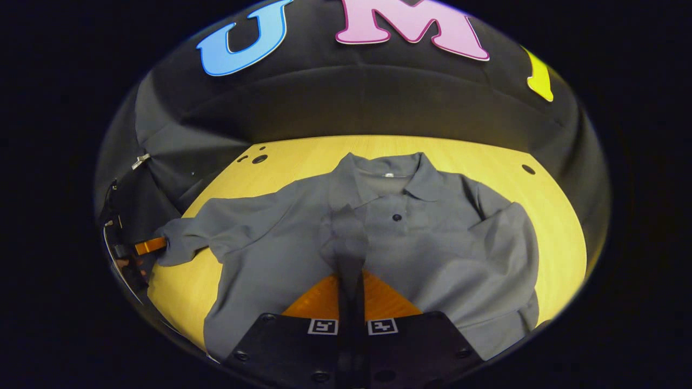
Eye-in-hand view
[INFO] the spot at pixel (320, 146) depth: 18 inches
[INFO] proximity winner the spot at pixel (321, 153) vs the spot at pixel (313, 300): The spot at pixel (313, 300)
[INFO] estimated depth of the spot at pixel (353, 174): 13 inches
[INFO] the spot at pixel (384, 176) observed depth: 13 inches
